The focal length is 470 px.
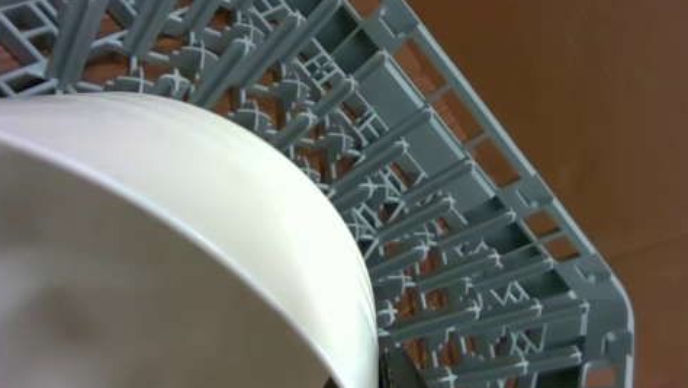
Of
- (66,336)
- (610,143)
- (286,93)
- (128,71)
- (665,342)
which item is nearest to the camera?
(66,336)

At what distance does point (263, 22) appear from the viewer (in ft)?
1.249

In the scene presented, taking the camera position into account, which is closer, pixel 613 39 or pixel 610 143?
pixel 613 39

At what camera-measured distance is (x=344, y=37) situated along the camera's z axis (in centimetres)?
40.2

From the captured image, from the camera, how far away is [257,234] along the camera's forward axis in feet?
0.244

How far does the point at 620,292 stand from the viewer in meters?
0.410

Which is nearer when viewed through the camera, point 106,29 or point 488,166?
point 106,29

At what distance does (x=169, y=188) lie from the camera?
6.9cm

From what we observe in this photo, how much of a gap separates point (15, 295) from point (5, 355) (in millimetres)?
15

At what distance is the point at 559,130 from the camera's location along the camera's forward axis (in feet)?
1.620

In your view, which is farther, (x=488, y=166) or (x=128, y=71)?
(x=488, y=166)

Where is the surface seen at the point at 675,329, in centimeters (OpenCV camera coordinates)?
(36.7, 15.0, 49.3)

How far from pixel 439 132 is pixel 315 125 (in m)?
0.108

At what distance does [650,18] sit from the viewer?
40.8 cm

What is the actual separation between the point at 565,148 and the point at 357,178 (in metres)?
0.271

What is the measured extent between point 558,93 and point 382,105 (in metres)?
0.205

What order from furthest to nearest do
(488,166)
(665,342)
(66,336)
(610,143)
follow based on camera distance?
(665,342) → (610,143) → (488,166) → (66,336)

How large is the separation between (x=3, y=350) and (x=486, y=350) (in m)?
0.354

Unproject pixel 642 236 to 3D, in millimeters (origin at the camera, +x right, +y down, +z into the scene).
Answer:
(319, 45, 480)

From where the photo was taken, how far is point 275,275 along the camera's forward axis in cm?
7.1

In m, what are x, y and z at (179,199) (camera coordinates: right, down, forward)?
(-0.023, 0.001, 0.068)

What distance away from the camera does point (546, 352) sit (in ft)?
1.318
